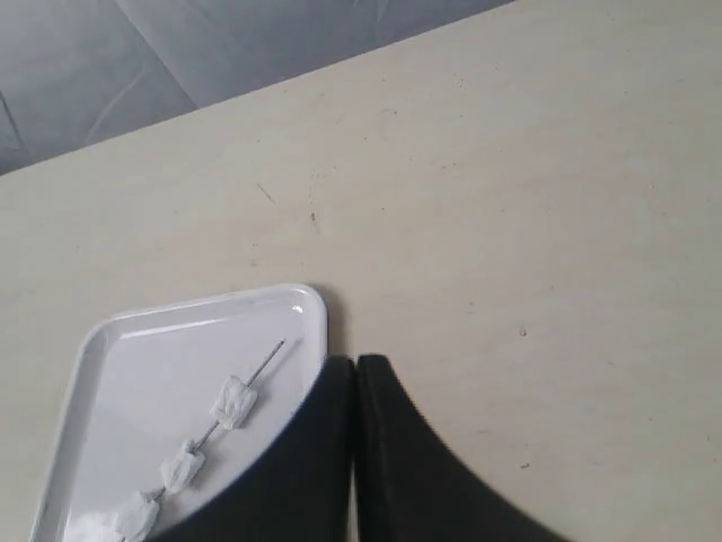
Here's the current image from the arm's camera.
end effector tip to the tray at (153, 366) distance (inches): 12.8
